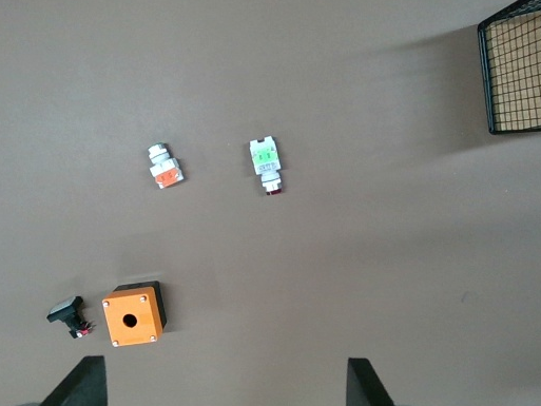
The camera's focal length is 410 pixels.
Operator: What's the depth to pixel (39, 131) in mm?
Robot: 618 millimetres from the camera.
Operator: is there an orange box here
Reply YES or NO.
Robot: YES
Operator: How far does the camera sit from pixel (428, 321) in mm?
Robot: Its depth is about 666 millimetres.
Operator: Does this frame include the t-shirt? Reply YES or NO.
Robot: NO
